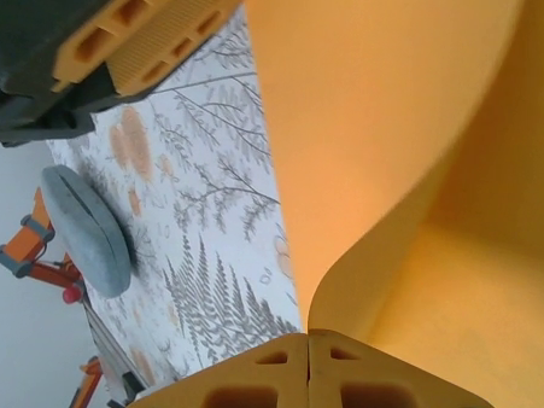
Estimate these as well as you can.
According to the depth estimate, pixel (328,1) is 12 cm from the camera.
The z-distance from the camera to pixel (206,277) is 26 cm.
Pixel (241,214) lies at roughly 20 cm from the camera.
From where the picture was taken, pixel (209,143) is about 20 cm away.
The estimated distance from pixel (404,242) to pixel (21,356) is 72 cm.
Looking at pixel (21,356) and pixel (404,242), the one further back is pixel (21,356).
